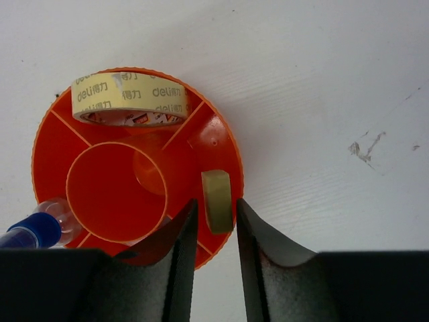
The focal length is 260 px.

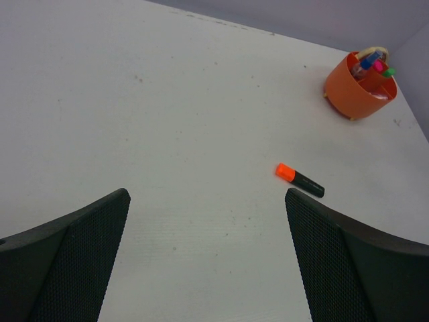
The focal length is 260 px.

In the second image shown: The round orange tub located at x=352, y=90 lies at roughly 23.0 inches from the camera.
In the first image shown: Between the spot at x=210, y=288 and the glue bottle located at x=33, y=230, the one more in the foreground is the glue bottle located at x=33, y=230.
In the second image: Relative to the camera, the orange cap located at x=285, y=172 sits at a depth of 19.3 inches.
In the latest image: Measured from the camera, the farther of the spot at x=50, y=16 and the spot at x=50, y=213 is the spot at x=50, y=16.
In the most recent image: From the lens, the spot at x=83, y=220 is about 4.0 inches away.
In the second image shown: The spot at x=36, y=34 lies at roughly 18.0 inches from the camera.
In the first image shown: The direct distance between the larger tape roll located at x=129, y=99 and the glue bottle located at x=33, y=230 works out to 3.6 inches.
